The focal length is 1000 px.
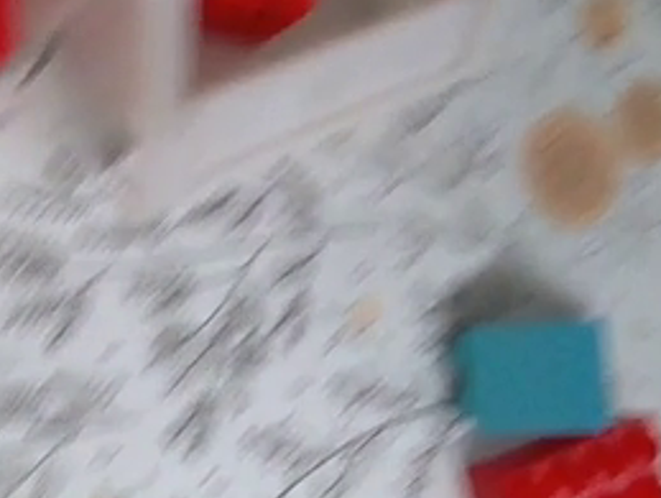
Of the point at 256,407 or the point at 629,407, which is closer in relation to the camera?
the point at 256,407

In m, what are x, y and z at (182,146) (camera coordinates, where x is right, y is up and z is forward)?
(-0.034, 0.023, 0.228)

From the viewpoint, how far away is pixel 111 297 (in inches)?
10.14

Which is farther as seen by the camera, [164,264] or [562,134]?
[562,134]

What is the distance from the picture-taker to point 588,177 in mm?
351

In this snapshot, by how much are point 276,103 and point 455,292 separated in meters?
0.10

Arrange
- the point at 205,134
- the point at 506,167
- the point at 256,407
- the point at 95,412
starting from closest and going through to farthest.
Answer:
the point at 205,134 → the point at 95,412 → the point at 256,407 → the point at 506,167

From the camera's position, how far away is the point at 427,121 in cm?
31.8

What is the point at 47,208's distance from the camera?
0.25 m

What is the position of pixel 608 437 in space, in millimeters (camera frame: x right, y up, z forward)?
(84, -58, 318)

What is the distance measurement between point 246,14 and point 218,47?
0.76 inches

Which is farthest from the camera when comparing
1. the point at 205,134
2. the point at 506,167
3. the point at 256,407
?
the point at 506,167

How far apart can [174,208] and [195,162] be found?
39mm

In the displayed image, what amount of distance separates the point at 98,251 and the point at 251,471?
75mm

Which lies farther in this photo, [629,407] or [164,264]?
[629,407]

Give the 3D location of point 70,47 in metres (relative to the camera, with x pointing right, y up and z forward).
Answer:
(-0.069, 0.053, 0.259)

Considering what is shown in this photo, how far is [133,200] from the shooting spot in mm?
264

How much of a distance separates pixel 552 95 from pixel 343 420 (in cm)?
13.2

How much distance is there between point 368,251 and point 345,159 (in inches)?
1.10

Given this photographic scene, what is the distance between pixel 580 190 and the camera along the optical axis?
0.35m

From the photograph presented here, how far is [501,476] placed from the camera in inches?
11.89

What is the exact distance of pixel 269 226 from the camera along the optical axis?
28.5 cm

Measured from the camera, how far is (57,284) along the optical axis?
25.0 centimetres
